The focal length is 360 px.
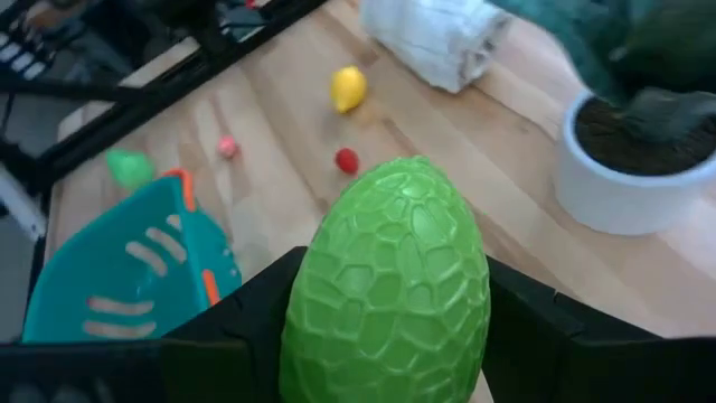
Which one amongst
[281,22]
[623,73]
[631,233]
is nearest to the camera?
[623,73]

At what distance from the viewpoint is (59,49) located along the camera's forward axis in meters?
1.413

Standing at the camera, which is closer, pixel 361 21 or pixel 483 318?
pixel 483 318

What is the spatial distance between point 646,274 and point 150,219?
1.440 feet

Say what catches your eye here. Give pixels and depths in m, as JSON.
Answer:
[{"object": "green bumpy fruit", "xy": [389, 283], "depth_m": 0.069}]

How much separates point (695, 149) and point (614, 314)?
0.118 m

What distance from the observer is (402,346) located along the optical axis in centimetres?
6.7

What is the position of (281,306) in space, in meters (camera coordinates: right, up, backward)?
(-0.015, -0.020, -0.071)

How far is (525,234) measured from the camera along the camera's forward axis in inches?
11.80

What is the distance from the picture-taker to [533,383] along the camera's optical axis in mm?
69

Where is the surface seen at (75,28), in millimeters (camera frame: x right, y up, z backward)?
(-1054, 646, -1348)

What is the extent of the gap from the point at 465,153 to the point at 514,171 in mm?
49

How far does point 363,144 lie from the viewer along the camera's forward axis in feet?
1.345

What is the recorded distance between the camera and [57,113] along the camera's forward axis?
688mm

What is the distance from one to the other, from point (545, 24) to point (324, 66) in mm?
370

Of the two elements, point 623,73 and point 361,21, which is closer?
point 623,73

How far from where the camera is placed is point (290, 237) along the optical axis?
1.243ft

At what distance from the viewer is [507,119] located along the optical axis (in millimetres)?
362
